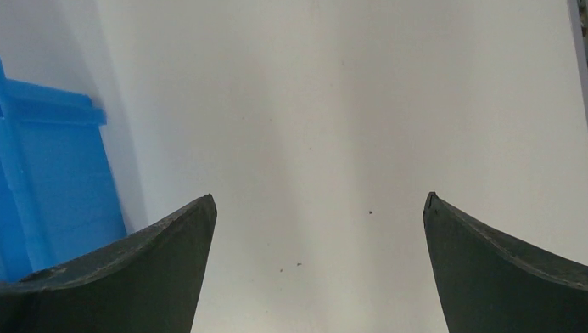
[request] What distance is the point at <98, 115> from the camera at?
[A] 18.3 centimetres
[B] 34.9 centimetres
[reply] B
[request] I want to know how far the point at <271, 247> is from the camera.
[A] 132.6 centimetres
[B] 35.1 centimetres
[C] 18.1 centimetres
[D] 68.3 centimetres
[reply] B
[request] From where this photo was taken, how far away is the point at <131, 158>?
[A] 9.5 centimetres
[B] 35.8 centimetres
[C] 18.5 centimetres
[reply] B
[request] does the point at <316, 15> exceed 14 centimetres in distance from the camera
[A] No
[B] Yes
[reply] B
